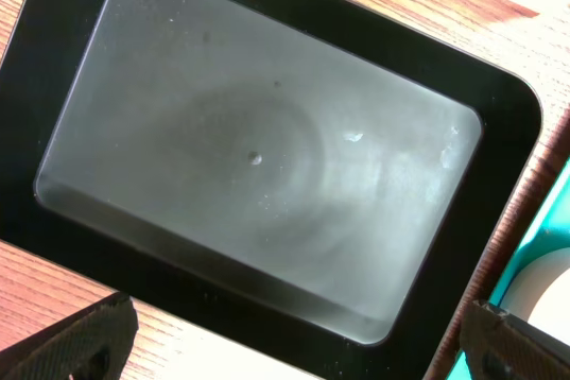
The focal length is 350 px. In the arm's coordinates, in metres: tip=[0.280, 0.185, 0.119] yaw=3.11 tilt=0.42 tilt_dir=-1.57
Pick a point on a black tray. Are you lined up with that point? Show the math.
Black tray: at (4, 210)
Going straight down, the gripper lands at: (300, 234)
Offset right in the image ≈ -0.174 m
Offset up in the image ≈ 0.016 m
Image right, in the arm's axes = (cos(yaw), sin(yaw)) = (cos(3.11), sin(3.11)) = (-1.000, 0.032)
Image up, in the arm's axes = (-sin(yaw), cos(yaw)) = (-0.032, -1.000)
Move = offset right × image right + offset up × image up = -0.174 × (-1.000, 0.032) + 0.016 × (-0.032, -1.000) = (0.173, -0.022) m
New position = tip + move = (0.280, 0.185) + (0.173, -0.022) = (0.453, 0.163) m
Length of the move = √(0.173² + (-0.022)²) = 0.174 m
Lined up (within 0.02 m)? 0.174 ≥ 0.02, so no
